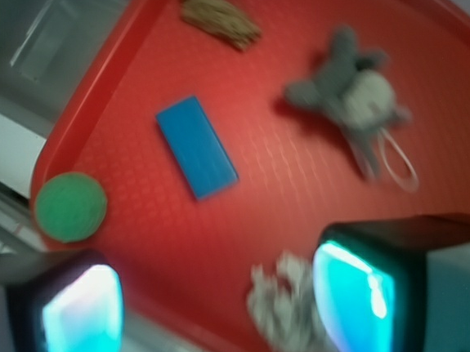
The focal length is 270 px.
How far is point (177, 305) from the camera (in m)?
0.164
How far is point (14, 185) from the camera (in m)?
0.177
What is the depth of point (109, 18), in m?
0.203
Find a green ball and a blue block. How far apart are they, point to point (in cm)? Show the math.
Green ball: at (72, 202), depth ~ 14.9 cm
Blue block: at (208, 169), depth ~ 17.1 cm
Gap in the image plane ~ 7.9 cm
Depth gap = 17.1 - 14.9 = 2.2 cm
Total distance = sqrt(gap in the image plane**2 + depth gap**2) = sqrt(7.9**2 + 2.2**2) = 8.2 cm
